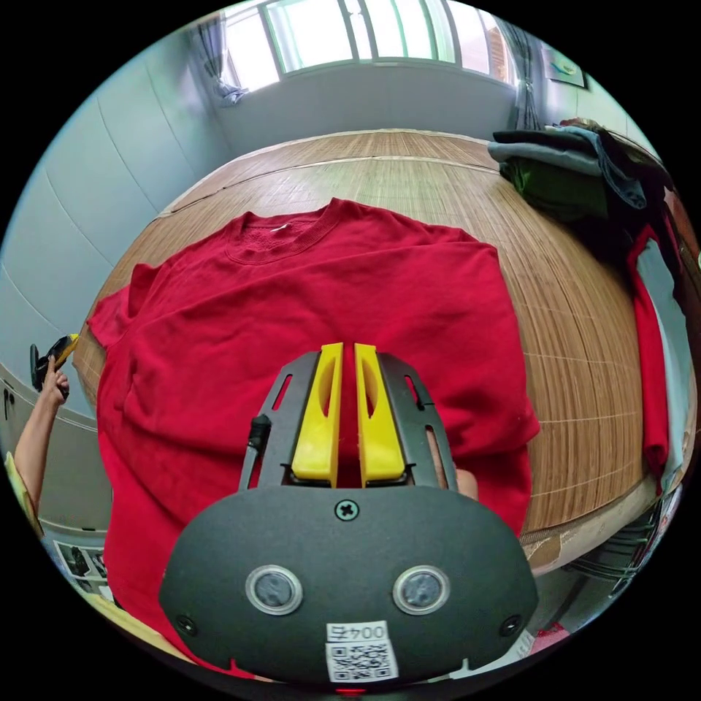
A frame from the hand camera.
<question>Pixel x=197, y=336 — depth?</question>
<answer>Approximately 7.6 in.</answer>
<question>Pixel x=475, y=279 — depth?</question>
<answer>Approximately 6.5 in.</answer>
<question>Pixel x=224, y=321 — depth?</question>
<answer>Approximately 7.7 in.</answer>
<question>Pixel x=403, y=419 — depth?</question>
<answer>Approximately 3.0 in.</answer>
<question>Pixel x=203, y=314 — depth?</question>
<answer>Approximately 7.8 in.</answer>
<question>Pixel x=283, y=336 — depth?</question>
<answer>Approximately 7.1 in.</answer>
